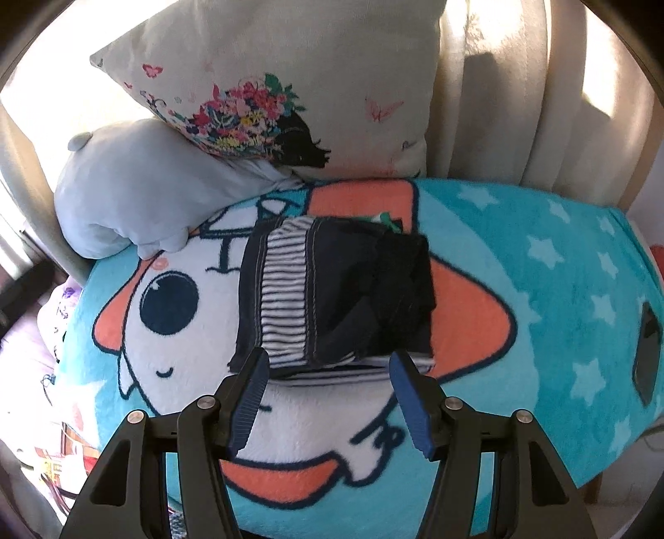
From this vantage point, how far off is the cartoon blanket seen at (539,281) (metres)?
0.212 metres
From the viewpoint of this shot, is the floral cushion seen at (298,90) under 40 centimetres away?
Yes
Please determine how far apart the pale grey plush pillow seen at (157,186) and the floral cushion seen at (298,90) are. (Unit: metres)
0.211 metres
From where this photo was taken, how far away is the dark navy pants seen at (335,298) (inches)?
6.9 inches
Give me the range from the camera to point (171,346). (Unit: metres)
0.233 metres
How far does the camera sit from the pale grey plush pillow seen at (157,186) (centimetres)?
25.2 centimetres
